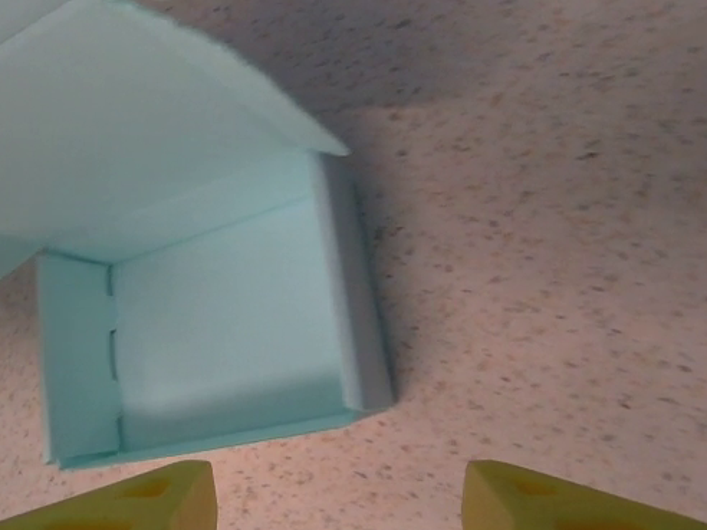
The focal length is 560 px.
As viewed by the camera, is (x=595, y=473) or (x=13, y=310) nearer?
(x=595, y=473)

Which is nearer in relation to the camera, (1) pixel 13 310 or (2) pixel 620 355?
(2) pixel 620 355

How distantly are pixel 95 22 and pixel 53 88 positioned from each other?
3.1cm

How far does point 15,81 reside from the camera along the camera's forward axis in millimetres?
149

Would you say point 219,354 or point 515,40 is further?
point 219,354

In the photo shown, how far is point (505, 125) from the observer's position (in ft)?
0.754

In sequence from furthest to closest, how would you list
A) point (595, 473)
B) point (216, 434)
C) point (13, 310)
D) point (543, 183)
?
point (13, 310)
point (216, 434)
point (543, 183)
point (595, 473)

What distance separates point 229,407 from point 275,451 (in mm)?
30

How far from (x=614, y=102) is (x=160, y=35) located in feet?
0.539

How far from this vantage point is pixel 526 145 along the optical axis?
0.225 m

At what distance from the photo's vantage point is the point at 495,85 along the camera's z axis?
0.769 feet

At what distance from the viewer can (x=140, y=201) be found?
23.3cm

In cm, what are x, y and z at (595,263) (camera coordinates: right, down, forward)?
(8.8, 0.0, 20.7)

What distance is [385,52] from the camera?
0.844ft

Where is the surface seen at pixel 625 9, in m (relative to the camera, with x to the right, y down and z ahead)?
(0.104, -0.097, 0.219)

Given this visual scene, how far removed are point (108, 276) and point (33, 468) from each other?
11.6 centimetres

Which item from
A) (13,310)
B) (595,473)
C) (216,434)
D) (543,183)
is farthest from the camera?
(13,310)

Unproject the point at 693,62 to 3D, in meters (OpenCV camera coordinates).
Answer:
(0.122, -0.073, 0.207)

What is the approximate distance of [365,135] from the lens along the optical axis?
0.833ft

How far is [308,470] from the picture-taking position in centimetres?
23.6

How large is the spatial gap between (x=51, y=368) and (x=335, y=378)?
0.435 ft

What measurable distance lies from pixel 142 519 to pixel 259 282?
194 mm

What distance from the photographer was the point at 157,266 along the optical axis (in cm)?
28.6
